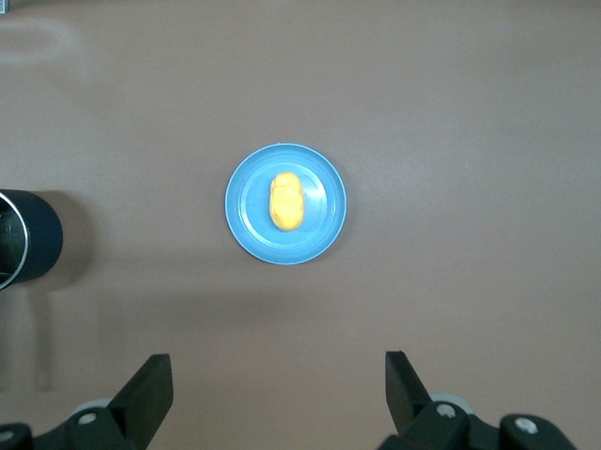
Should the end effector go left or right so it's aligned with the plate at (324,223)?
right
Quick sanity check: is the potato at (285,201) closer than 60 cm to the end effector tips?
yes
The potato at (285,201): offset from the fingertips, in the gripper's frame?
1.3 cm left; 5.2 cm up; 40.3 cm forward
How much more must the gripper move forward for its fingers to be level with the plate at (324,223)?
~44.1 cm
